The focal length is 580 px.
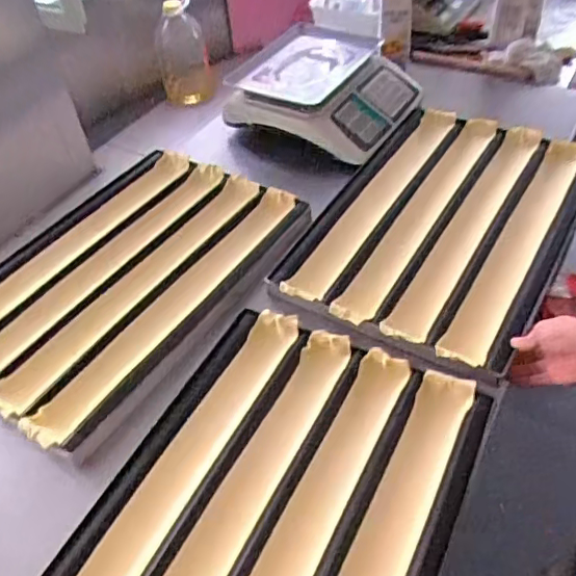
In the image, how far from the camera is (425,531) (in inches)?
28.68

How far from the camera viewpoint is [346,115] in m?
1.25

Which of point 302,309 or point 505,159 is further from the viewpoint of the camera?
point 505,159

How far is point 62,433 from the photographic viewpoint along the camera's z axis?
0.82 meters

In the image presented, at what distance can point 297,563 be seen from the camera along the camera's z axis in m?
0.74

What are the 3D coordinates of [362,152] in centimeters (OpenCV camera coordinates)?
(15.7, -28.7, 123.2)

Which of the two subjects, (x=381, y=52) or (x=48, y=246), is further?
(x=381, y=52)

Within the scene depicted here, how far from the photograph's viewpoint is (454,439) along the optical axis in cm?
78.0

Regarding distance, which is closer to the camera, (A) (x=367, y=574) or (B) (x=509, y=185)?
(A) (x=367, y=574)

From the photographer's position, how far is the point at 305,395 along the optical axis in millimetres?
866

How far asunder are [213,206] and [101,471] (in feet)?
1.79

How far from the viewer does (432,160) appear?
3.970 ft

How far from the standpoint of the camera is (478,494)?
74.0 cm

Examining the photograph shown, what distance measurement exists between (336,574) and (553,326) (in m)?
0.42

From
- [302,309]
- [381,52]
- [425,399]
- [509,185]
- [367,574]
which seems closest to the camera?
[367,574]

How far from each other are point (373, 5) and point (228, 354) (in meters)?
1.17

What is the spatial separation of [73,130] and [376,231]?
204.2cm

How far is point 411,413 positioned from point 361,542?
182 mm

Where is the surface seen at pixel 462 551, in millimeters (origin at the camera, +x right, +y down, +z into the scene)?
(215, 326, 714)

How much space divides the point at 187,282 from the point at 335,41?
0.80m

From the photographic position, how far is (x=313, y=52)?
1423mm

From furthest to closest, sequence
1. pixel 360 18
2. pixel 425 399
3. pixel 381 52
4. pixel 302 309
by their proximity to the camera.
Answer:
pixel 360 18 > pixel 381 52 > pixel 302 309 > pixel 425 399

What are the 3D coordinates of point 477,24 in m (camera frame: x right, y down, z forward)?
(0.572, -0.794, 1.751)
